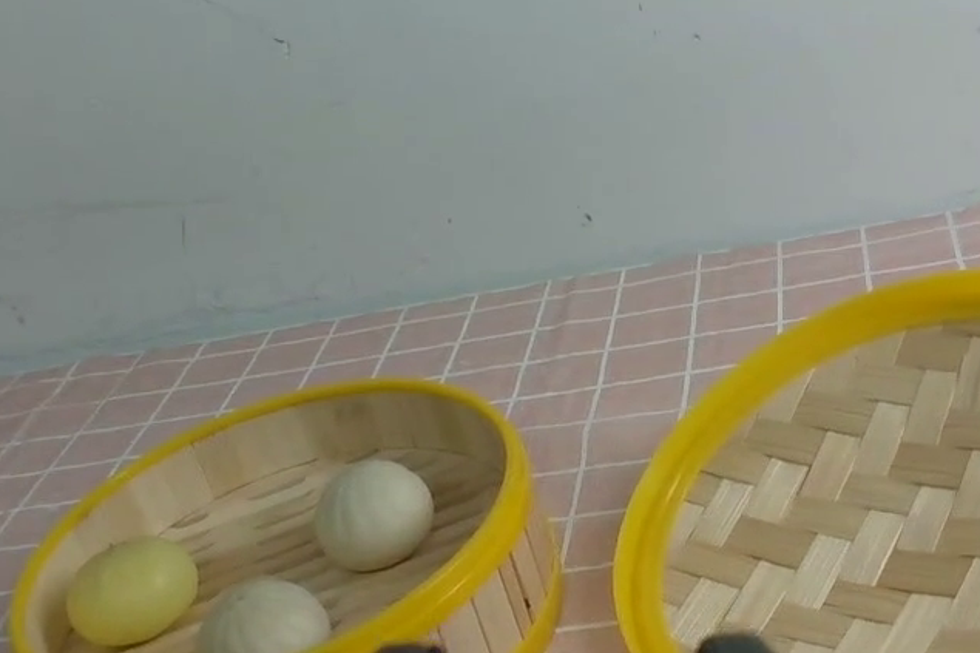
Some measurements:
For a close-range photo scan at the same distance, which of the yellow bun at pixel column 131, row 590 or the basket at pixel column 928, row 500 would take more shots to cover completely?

the basket

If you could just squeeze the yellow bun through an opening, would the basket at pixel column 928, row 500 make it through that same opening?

no

